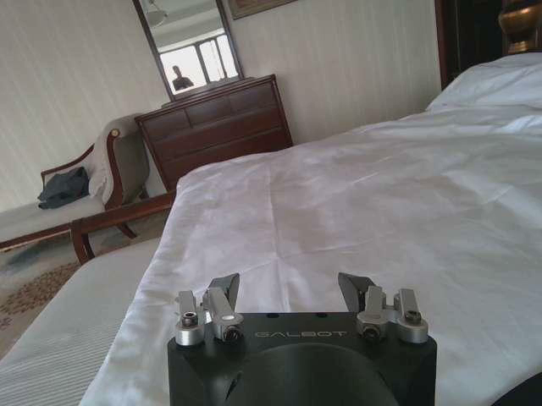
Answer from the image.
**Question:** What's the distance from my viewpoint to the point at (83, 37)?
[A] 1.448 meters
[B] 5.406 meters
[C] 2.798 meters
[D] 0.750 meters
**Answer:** [C]

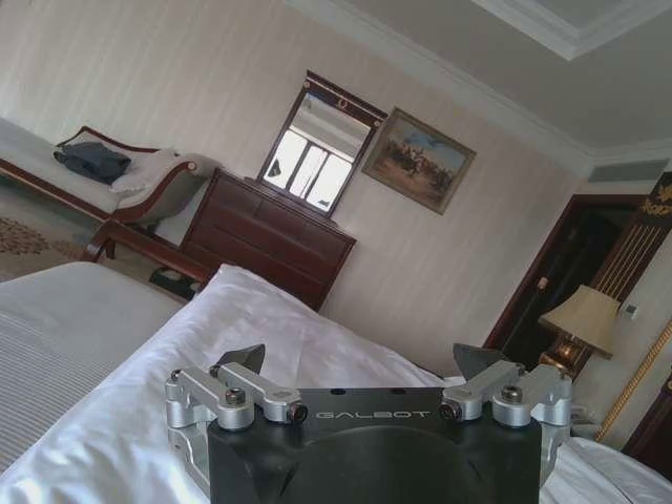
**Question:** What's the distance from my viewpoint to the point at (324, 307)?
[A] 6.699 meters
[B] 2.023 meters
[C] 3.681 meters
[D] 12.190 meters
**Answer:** [C]

